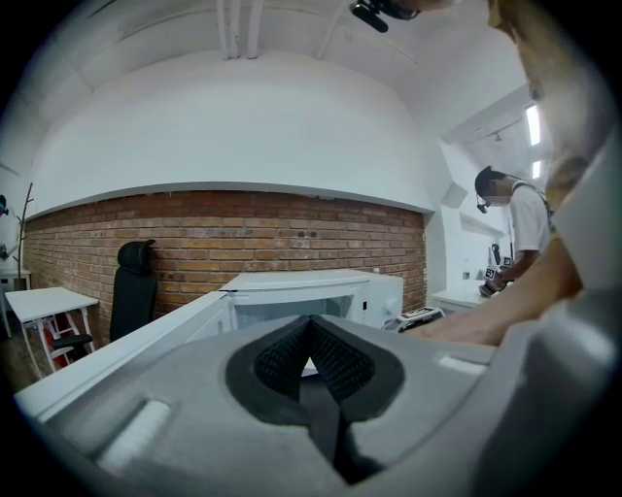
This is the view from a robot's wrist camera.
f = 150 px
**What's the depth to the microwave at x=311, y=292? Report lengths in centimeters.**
It's 31.7 cm away.

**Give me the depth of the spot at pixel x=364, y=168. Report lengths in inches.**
It's roughly 33.1 in from the lens.

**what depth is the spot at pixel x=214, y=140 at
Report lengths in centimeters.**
59.2 cm or so.

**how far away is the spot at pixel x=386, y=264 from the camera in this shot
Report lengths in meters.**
Approximately 0.988 m.

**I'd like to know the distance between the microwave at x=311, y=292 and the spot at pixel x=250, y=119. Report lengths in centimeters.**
Straight line: 97.2 cm.

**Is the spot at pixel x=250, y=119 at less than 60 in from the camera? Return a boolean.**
true

